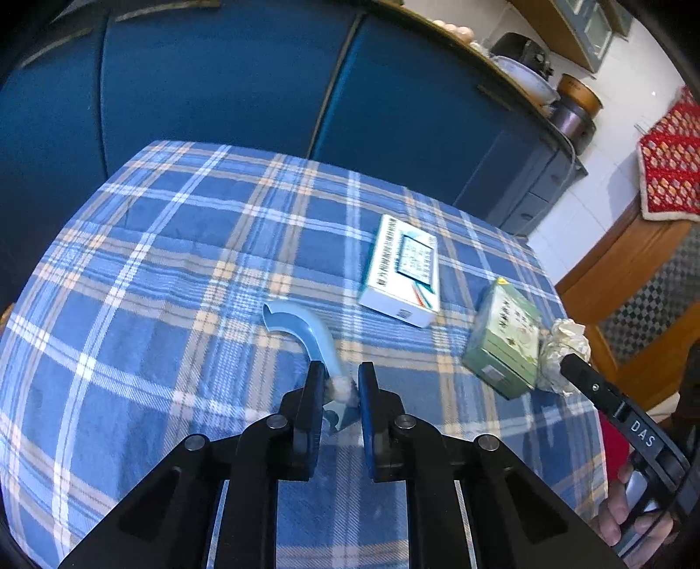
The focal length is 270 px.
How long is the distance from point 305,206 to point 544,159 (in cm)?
93.3

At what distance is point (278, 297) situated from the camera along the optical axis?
0.520 ft

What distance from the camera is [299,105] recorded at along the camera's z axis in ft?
1.148

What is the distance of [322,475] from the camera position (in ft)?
0.353

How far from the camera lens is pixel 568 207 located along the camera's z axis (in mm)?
909

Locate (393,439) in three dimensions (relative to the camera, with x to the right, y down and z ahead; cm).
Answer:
(1.5, 4.3, 7.3)

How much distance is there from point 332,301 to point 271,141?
1.196 feet

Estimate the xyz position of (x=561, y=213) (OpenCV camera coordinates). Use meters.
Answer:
(1.060, -0.416, 0.951)

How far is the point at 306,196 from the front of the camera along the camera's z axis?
228 millimetres

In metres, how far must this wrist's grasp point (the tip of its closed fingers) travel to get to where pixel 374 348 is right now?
0.033

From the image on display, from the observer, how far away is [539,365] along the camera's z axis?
6.48 inches

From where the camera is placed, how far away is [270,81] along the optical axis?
0.295 m

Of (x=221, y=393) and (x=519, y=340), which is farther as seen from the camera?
(x=519, y=340)

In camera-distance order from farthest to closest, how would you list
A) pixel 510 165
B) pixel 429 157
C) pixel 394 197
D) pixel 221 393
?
pixel 510 165 → pixel 429 157 → pixel 394 197 → pixel 221 393

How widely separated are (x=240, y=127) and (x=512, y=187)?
84.3cm

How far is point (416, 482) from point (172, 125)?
475 millimetres

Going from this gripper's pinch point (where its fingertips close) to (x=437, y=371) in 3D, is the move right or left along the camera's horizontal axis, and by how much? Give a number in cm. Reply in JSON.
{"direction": "right", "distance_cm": 6.0}

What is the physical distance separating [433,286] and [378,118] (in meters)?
0.400

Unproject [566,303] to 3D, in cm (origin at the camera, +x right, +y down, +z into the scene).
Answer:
(105.5, 2.0, 96.3)

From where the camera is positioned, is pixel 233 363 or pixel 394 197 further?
pixel 394 197

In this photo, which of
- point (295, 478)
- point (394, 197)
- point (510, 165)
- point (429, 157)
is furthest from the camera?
point (510, 165)

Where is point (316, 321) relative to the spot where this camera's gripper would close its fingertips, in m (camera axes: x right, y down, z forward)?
(-0.014, -0.023, 0.005)

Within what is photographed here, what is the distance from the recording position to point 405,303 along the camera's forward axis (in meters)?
0.161

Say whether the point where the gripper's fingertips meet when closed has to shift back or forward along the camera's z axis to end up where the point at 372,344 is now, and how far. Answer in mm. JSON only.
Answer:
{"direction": "forward", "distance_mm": 29}

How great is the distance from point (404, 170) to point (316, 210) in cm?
42.1

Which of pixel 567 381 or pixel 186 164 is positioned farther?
pixel 186 164

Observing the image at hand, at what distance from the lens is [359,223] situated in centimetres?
22.7
